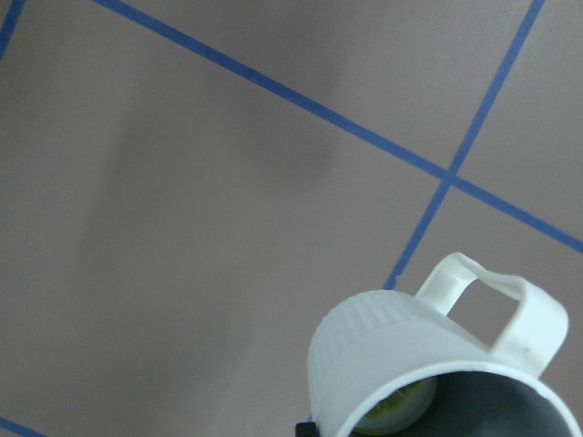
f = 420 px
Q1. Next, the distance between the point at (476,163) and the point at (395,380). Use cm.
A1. I'd say 30.8 cm.

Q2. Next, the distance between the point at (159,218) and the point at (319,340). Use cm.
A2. I'd say 24.1 cm.

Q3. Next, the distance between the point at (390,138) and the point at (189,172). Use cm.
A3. I'd say 18.3 cm.

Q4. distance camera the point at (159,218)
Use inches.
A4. I'd estimate 15.0 in.

